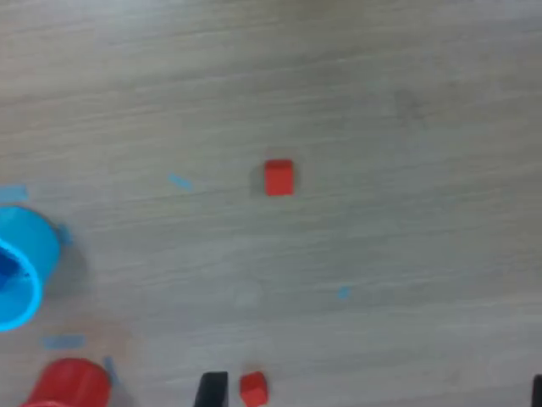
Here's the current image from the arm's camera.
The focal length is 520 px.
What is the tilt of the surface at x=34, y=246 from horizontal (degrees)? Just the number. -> 83
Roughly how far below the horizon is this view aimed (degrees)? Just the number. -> 65
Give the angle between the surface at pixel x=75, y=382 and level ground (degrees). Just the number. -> 84
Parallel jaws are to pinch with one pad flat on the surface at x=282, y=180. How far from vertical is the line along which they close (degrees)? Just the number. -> 5
